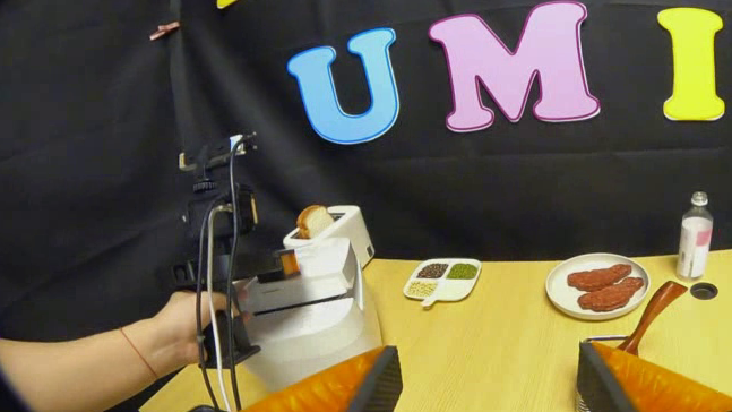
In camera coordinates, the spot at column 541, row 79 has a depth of 68.4 cm.
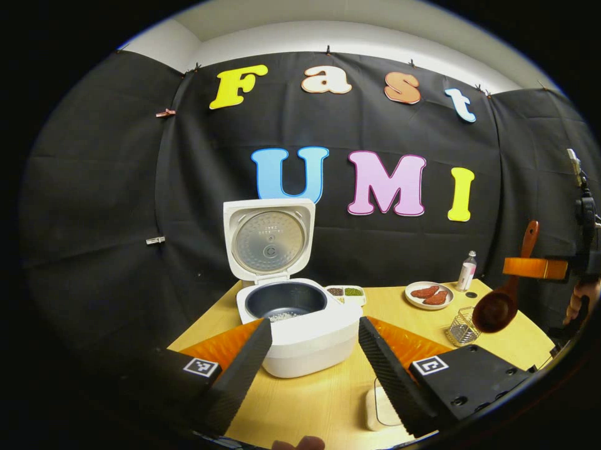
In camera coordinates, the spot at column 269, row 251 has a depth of 54.6 cm.
